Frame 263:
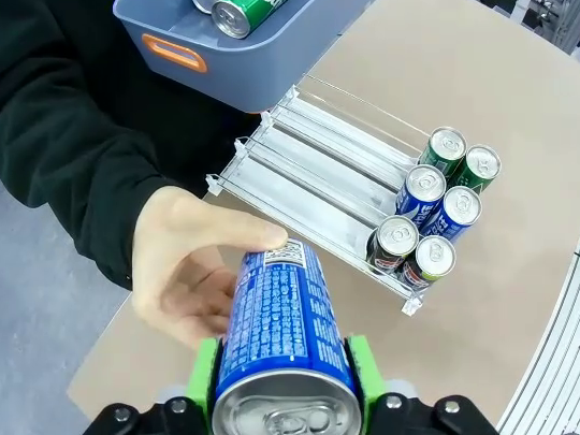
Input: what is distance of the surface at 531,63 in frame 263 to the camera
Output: 70.1 cm.
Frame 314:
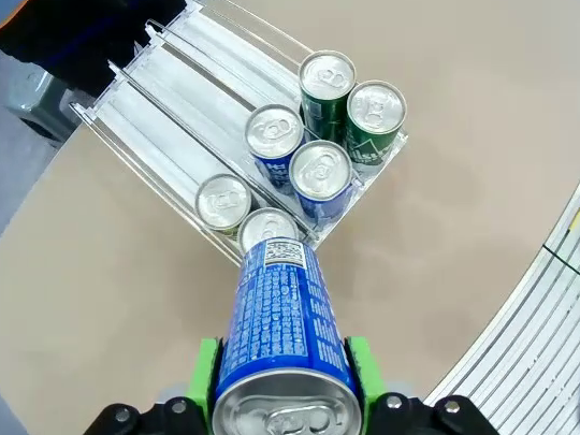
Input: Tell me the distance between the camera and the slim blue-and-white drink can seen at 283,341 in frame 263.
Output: 11.7 cm.
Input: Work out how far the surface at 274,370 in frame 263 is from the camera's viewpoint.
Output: 10.3 cm.
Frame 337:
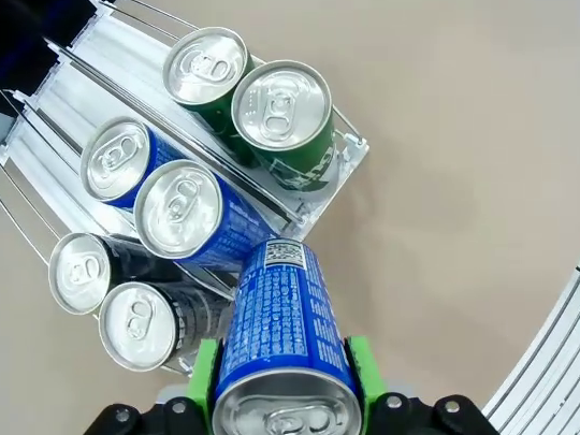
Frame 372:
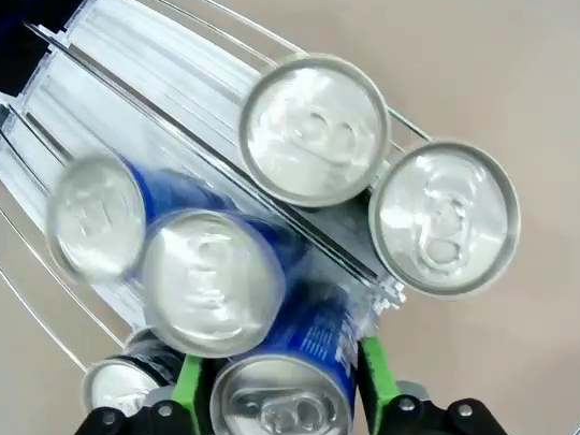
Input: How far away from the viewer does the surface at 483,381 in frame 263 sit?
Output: 49.8 cm.
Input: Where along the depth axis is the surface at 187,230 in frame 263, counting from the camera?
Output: 22.6 cm.
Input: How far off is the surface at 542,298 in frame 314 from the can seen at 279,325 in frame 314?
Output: 59.5 cm.
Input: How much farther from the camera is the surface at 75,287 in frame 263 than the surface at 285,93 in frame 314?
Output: 104.1 cm.
